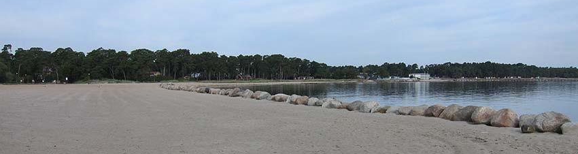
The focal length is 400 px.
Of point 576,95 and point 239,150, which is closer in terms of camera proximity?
point 239,150

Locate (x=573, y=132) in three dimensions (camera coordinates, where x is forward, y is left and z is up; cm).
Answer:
(797, -566, -110)

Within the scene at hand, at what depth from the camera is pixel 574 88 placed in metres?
56.1

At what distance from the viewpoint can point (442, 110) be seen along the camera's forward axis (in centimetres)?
1224

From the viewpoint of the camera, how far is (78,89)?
4104cm

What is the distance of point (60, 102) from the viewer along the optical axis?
1960 cm

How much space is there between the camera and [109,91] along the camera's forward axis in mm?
35808

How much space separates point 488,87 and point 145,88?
52945 mm

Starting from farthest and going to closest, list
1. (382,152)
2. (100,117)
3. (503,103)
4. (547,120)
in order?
1. (503,103)
2. (100,117)
3. (547,120)
4. (382,152)

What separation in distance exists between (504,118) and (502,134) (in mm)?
1637

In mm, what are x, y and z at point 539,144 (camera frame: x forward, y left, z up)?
(7140, -4458, -1191)

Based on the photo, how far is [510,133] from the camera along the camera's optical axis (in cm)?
868

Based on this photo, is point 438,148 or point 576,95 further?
point 576,95

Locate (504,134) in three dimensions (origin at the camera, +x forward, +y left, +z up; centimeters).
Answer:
(842, -452, -121)

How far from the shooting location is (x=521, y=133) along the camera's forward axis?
28.4 feet

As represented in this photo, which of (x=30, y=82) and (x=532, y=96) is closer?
(x=532, y=96)

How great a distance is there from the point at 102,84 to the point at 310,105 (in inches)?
2203

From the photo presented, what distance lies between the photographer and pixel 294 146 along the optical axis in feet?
23.9

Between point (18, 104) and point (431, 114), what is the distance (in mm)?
17065

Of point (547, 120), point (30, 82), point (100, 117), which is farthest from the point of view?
point (30, 82)

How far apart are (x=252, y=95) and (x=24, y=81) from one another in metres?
75.0

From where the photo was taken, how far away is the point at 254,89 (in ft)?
209

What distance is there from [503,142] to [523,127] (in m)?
1.78
